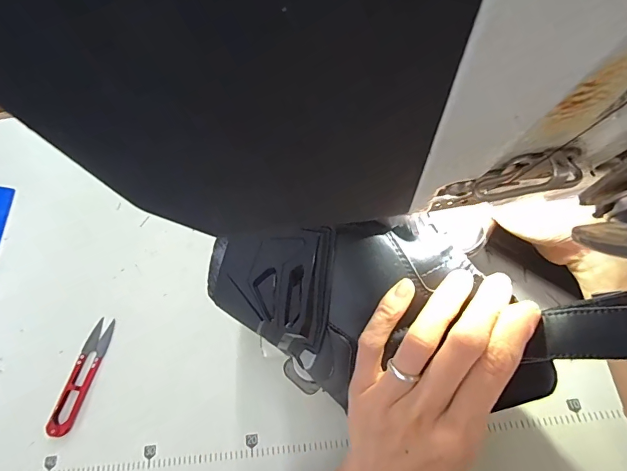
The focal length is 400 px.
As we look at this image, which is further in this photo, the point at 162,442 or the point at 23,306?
the point at 23,306

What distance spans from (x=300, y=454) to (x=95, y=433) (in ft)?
0.686

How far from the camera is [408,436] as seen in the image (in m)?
0.211

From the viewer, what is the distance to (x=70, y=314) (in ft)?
1.502

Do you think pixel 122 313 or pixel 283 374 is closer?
pixel 283 374

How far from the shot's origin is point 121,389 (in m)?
0.420

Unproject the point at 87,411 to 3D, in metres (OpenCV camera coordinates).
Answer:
(-0.234, 0.182, 0.414)

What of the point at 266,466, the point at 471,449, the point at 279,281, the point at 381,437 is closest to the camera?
the point at 471,449

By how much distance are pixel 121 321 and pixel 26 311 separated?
0.119 meters

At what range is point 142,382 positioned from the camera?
1.397ft

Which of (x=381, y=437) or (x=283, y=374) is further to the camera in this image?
(x=283, y=374)

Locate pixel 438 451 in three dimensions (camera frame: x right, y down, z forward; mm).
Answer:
(64, 110, 203)

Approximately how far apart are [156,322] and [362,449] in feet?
0.986

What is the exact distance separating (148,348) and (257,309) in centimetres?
22.8

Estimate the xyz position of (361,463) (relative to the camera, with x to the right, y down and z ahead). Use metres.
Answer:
(0.029, 0.138, 0.242)

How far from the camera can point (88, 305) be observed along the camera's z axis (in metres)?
0.460

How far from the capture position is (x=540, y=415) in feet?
1.212

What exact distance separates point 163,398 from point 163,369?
31 mm

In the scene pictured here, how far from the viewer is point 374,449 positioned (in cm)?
23.0

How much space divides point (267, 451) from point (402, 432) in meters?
0.212

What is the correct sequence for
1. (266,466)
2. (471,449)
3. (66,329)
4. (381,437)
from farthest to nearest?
(66,329)
(266,466)
(381,437)
(471,449)

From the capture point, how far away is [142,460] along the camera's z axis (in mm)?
383

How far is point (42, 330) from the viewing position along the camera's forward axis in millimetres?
453
